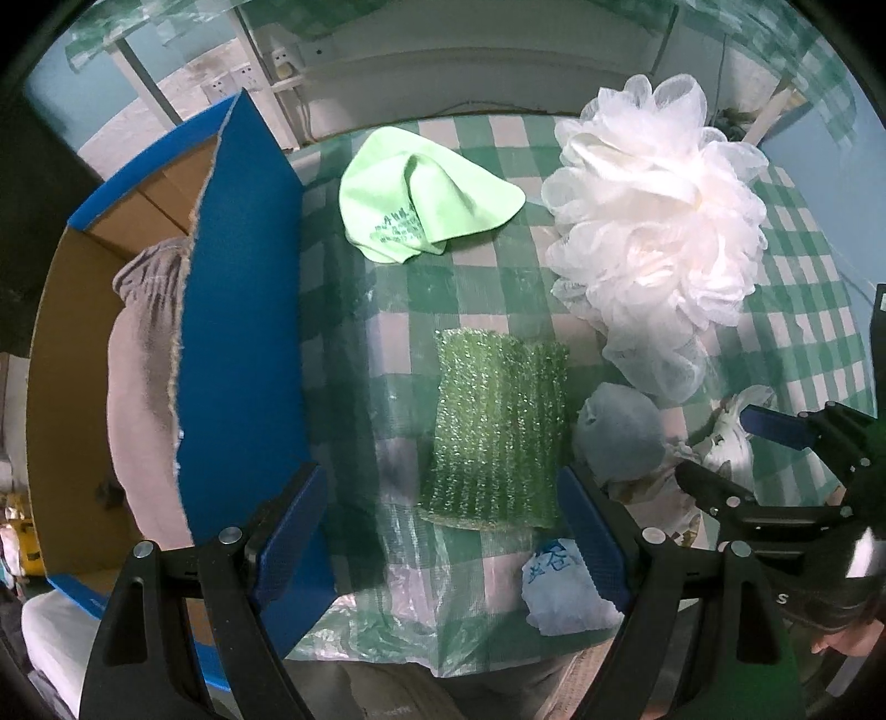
1. What depth direction, closer to the camera or farther from it, takes the box located at (220,181) to the green sparkly scrub cloth located at (499,428)?
a) closer
b) farther
b) farther
2. which way does the box located at (220,181) need to move to get to the green sparkly scrub cloth located at (499,428)? left or right?
a) left
b) right
b) right
3. Which horizontal direction does the light green cloth located at (407,196) take toward the box located at (220,181) in this image, right or left?
a) left
b) right
a) left
